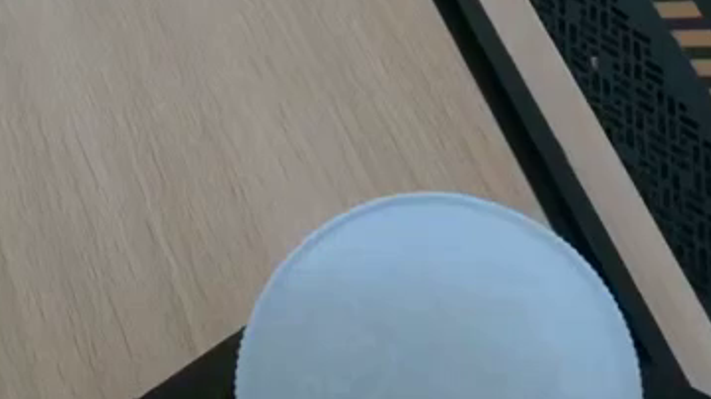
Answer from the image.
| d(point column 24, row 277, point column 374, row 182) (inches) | 3.0 |
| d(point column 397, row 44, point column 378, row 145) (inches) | 1.0 |
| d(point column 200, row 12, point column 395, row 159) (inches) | 2.2 |
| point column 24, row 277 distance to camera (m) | 0.127 |
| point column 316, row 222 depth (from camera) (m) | 0.134 |
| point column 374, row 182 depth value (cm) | 13.7 |
